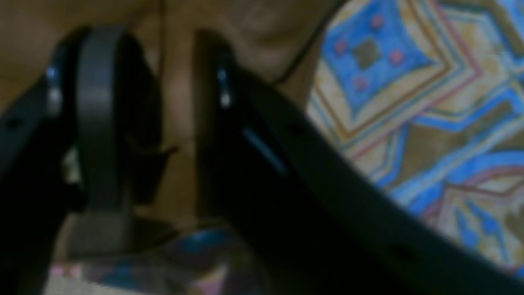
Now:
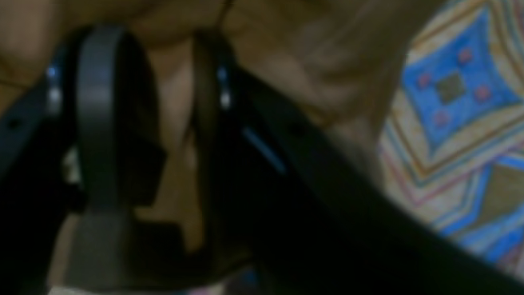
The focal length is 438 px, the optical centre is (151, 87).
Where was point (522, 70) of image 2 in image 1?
[431, 33]
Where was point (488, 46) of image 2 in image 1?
[398, 12]
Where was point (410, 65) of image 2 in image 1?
[328, 34]
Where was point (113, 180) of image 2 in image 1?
on the gripper
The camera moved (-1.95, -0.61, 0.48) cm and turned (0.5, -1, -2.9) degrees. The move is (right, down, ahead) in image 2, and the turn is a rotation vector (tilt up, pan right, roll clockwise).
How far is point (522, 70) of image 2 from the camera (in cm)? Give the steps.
Same point in image 1: (431, 33)
Lens distortion: small
Corrected for the turn = (431, 33) rotated by (-0.5, 1, 2.9) degrees = (444, 51)
Parallax in x = 444 − 522 = -78 px
Pixels from centre = 444 − 151 = 293 px
Depth = (focal length × move right − pixels from centre × move ahead) / parallax = (438 × (-1.95) − 293 × 0.48) / (-78) = (-854.1 − 140.64) / (-78) = -994.74 / (-78) = 12.8 cm
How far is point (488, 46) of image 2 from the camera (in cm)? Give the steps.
Same point in image 1: (398, 12)
Lens distortion: small
Corrected for the turn = (398, 12) rotated by (-0.5, 1, 2.9) degrees = (411, 28)
Parallax in x = 411 − 488 = -77 px
Pixels from centre = 411 − 151 = 260 px
Depth = (focal length × move right − pixels from centre × move ahead) / parallax = (438 × (-1.95) − 260 × 0.48) / (-77) = (-854.1 − 124.8) / (-77) = -978.9 / (-77) = 12.7 cm
